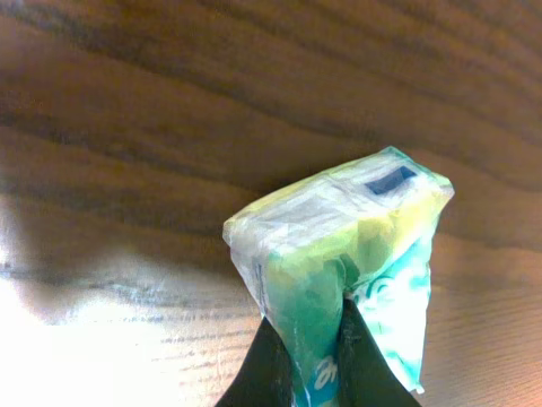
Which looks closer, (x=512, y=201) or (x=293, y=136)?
(x=293, y=136)

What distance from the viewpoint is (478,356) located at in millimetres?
173

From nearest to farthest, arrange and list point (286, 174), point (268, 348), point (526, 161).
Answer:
point (268, 348)
point (286, 174)
point (526, 161)

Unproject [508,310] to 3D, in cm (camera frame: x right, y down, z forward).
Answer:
(11.4, 5.1, 16.6)

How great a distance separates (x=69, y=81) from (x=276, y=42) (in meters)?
0.039

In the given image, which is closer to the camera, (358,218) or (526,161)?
(358,218)

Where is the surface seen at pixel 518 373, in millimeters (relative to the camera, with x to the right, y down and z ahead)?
(146, 100, 203)

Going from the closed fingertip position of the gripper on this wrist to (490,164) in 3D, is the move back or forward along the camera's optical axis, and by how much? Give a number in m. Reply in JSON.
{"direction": "forward", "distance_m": 0.024}

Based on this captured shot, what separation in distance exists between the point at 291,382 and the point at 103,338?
0.051m

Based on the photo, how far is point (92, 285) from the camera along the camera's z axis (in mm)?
83

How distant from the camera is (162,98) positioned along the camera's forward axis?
73 millimetres

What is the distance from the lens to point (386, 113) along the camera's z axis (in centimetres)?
9.4

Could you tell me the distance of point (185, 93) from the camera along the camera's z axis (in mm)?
74

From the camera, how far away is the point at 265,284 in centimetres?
7.1

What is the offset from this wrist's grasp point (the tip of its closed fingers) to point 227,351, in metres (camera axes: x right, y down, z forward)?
(-0.020, 0.008, 0.012)

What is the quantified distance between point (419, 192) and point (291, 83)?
3.9cm

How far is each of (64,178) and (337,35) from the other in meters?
0.063

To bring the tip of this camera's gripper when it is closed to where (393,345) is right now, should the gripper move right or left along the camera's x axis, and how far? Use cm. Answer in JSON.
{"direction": "right", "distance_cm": 2.5}

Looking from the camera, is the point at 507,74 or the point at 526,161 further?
the point at 526,161

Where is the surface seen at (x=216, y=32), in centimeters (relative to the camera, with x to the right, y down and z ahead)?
(-1.0, -3.3, 7.1)

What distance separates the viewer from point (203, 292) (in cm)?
9.5

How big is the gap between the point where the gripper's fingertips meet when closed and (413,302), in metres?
0.031

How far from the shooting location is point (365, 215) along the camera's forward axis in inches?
3.07

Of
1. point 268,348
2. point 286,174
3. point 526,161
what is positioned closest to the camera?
point 268,348

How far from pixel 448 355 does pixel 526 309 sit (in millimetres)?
52

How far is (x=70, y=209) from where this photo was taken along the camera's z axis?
0.075 metres
